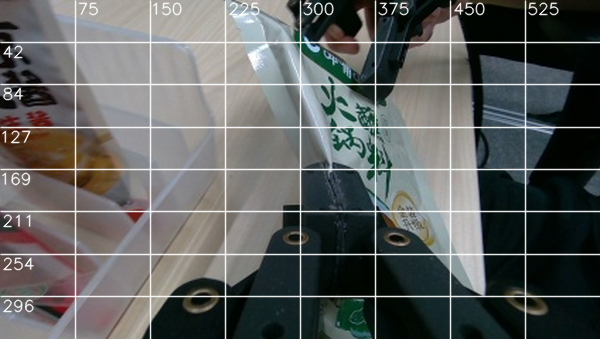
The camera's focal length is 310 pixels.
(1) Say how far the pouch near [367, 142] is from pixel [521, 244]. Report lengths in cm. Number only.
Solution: 21.8
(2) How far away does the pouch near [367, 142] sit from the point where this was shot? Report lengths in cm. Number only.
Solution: 15.4
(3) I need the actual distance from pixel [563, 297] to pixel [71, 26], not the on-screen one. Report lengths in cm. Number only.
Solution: 39.4
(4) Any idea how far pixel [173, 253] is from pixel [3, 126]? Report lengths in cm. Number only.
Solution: 10.7
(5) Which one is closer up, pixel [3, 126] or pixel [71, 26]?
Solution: pixel [3, 126]
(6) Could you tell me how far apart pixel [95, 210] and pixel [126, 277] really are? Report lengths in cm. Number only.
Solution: 3.7
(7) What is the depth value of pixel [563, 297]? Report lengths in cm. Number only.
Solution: 23.0
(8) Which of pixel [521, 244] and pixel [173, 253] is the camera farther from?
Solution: pixel [521, 244]
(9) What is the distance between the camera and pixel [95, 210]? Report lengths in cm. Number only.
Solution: 15.0
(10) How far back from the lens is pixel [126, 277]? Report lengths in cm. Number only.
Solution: 15.6
